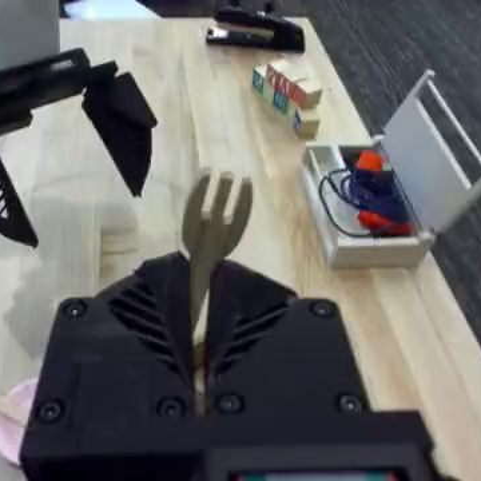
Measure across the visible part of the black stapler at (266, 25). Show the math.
Real size: about 15.6 cm
Endpoints: (215, 21), (301, 28)
Size in the image = sqrt((301 - 215)^2 + (28 - 21)^2) = 86 px
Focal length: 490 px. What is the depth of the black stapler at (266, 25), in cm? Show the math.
Depth = focal length * real size / size in the image = 490 * 15.6 / 86 = 88.9 cm
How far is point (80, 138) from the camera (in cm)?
72.0
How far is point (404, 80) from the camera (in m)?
2.499
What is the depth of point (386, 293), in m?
0.564
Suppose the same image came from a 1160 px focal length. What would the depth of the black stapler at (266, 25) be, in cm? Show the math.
Depth = focal length * real size / size in the image = 1160 * 15.6 / 86 = 210.4 cm
